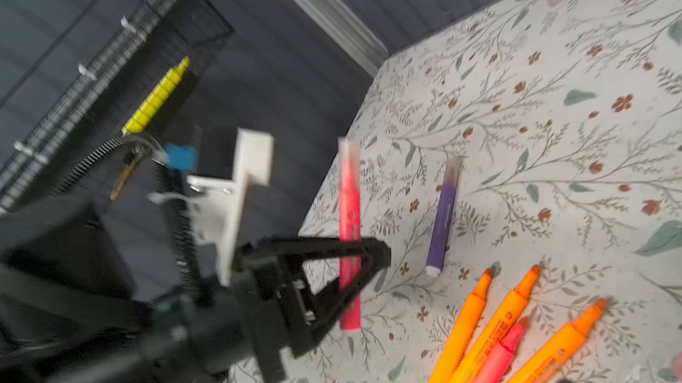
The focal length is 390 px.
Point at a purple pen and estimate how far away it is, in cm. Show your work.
Location: (441, 217)
Edges: (432, 276), (454, 157)
Apparent size = sqrt((454 - 432)**2 + (276 - 157)**2) = 121 px
Actual size ~ 13.6 cm
Depth = focal length * actual size / apparent size = 390 * 13.6 / 121 = 43.8 cm
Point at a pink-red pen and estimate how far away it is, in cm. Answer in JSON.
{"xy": [349, 215], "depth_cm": 26.6}
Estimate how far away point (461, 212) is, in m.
0.404
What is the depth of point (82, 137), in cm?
55.6
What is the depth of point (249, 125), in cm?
69.8
